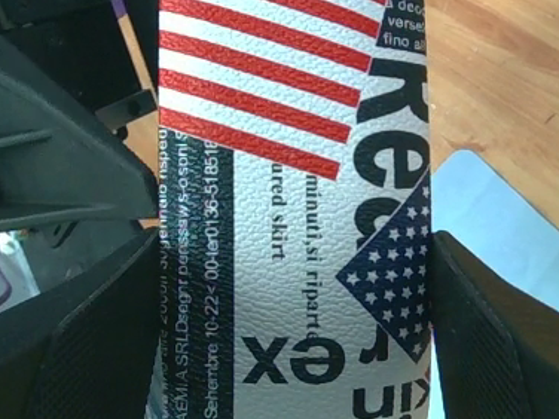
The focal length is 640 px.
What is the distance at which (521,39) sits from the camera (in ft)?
1.10

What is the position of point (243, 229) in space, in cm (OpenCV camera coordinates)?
(-0.7, 0.4, 13.2)

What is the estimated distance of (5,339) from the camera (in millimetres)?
87

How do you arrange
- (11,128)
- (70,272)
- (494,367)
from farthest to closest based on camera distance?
(70,272) → (11,128) → (494,367)

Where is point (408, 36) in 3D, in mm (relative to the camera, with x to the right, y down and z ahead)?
(28, -38, 135)

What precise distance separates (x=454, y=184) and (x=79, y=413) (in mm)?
282

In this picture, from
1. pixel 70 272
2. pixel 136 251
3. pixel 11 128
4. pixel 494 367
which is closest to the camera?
pixel 494 367

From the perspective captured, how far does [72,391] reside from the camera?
0.10m

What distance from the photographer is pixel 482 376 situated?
9.9 cm

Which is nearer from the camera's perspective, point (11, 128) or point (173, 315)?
point (173, 315)

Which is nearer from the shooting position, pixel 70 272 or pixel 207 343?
pixel 207 343

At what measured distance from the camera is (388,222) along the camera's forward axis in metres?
0.13

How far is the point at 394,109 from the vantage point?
13.4 centimetres

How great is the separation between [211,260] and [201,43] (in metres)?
0.04

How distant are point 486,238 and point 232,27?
23.7 centimetres

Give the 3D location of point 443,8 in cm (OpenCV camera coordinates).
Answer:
(10.0, -12.2, 37.3)

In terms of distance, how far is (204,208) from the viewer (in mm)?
133

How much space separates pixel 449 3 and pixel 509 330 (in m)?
0.33

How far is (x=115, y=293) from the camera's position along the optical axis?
11.2 cm

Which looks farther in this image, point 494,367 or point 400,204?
point 400,204

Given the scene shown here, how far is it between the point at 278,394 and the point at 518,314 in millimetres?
59

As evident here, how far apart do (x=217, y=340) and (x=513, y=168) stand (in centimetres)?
24.0

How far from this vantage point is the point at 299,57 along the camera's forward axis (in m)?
0.13
